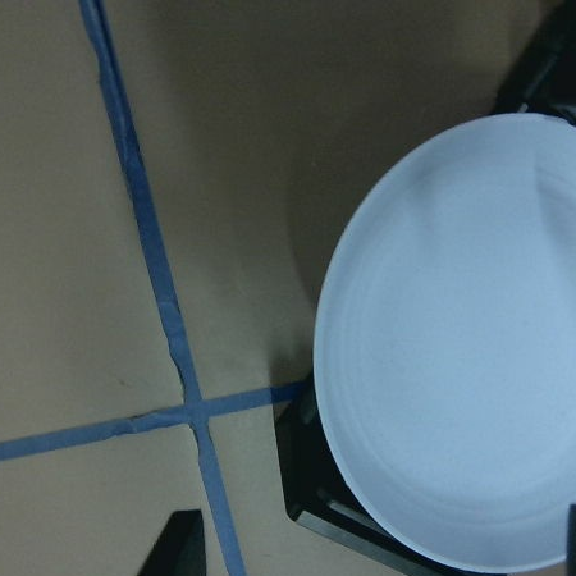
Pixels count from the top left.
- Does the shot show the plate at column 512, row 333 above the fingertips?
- yes
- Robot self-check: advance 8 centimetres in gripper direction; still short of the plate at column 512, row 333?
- yes
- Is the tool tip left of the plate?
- yes
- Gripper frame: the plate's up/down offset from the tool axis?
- 3.1 centimetres up
